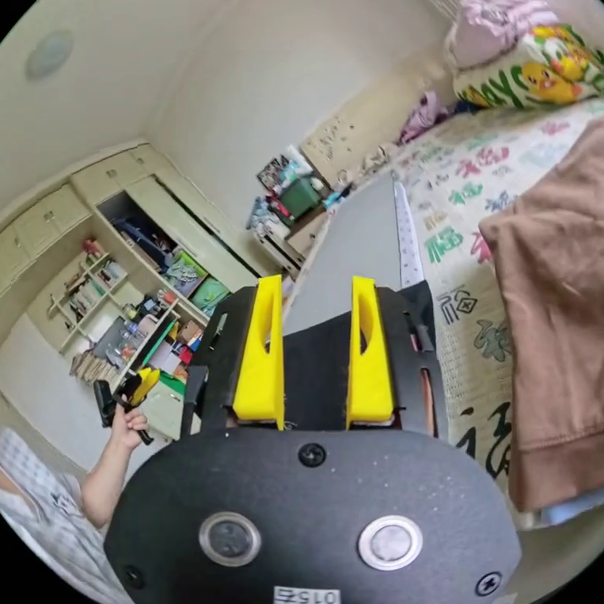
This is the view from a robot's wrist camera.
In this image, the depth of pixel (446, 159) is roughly 0.802 meters.
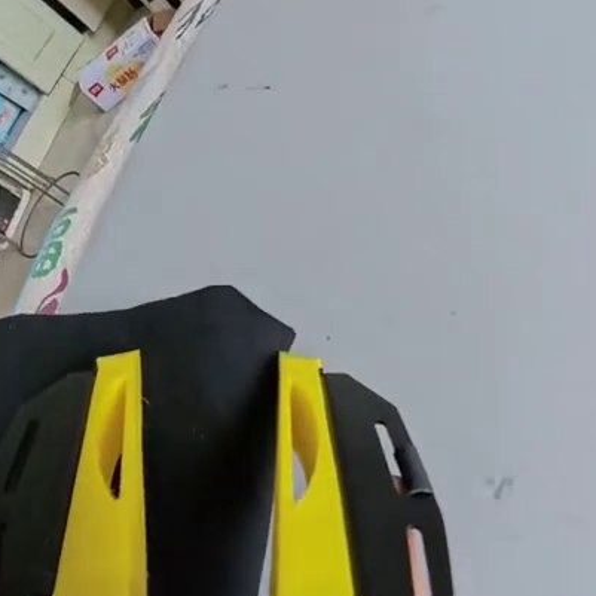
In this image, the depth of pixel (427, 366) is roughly 0.184 meters.
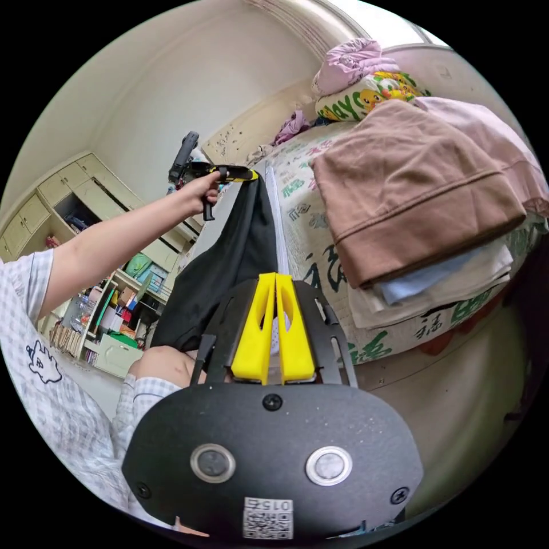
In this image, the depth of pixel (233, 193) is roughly 1.304 meters.
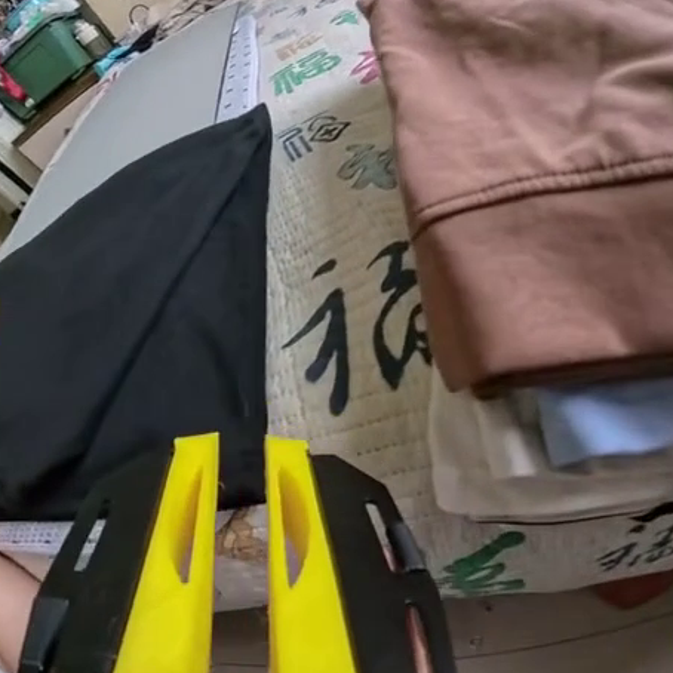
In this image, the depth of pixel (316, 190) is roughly 0.366 meters.
